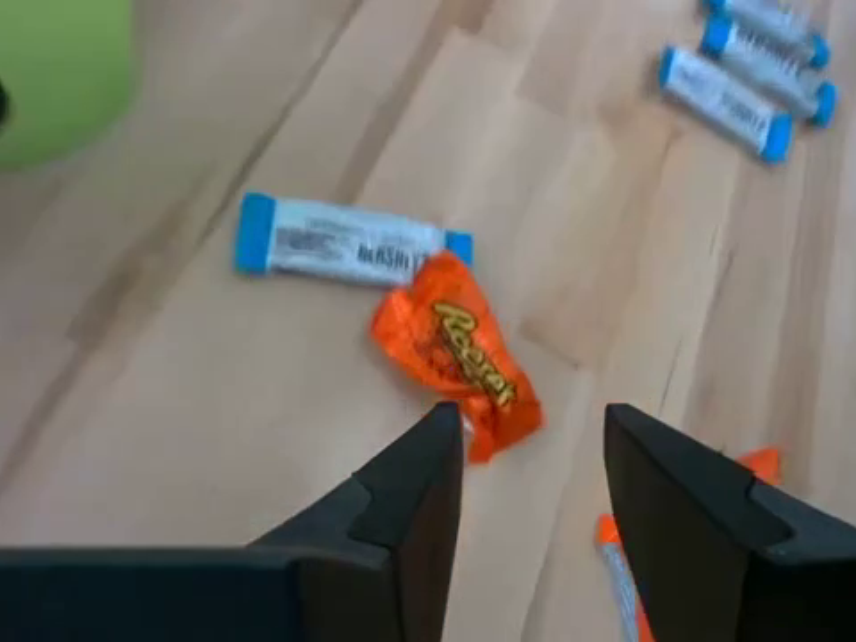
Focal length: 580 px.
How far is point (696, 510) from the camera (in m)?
0.069
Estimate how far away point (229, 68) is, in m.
0.253
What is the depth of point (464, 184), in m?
0.272
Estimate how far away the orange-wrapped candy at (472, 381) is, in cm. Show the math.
True size ≈ 7.5 cm
Opposite edges: (409, 287), (513, 443)
Size in the image = √((513 − 409)² + (443 − 287)²) = 187 px
Depth = focal length × true size ÷ size in the image = 580 × 7.5 ÷ 187 = 23.3 cm
